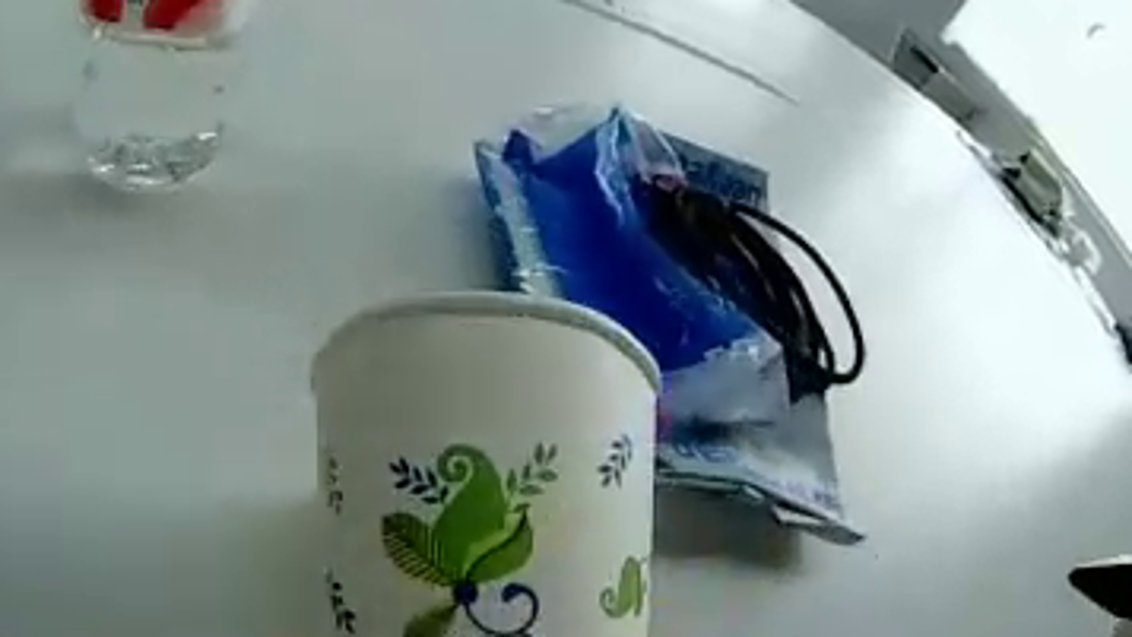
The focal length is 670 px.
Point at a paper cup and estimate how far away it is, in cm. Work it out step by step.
Position in the image: (486, 416)
Endpoints: (328, 554), (648, 554)
Apparent size = 648 - 328 = 320 px
Real size ≈ 5.2 cm
Depth = focal length · real size / apparent size = 670 · 5.2 / 320 = 10.9 cm
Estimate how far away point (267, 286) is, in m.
0.200
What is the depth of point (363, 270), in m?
0.219
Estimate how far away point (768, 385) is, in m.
0.211
